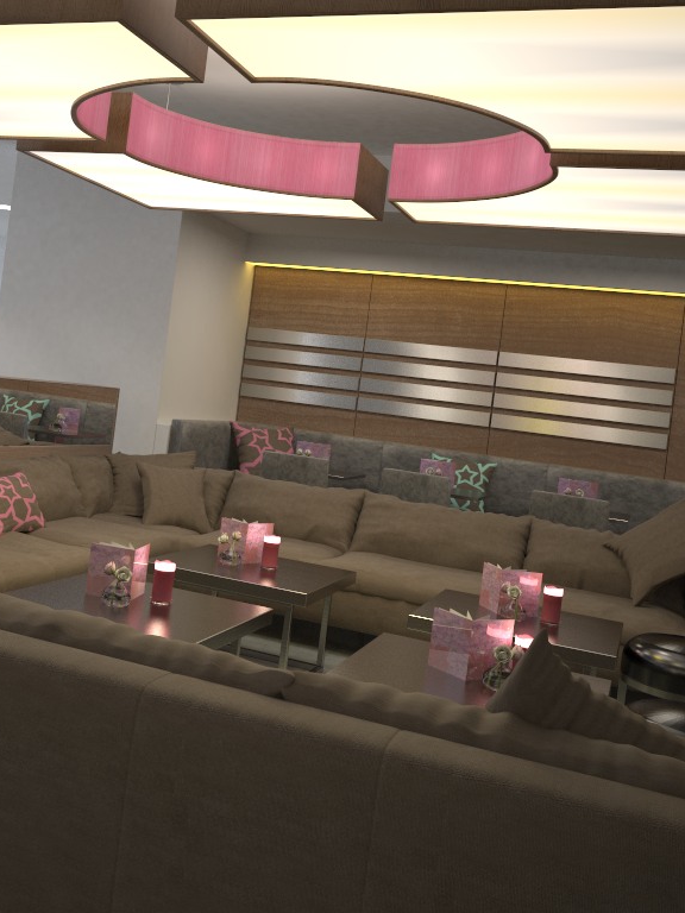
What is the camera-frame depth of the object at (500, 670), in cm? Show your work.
Edges: (513, 646), (487, 687)
Real size across the view ≈ 12.7 cm
Size in the image = √((513 − 487)² + (687 − 646)²) = 49 px
Focal length ≈ 1050 px
Distance = focal length × real size / size in the image = 1050 × 12.7 / 49 = 272.1 cm
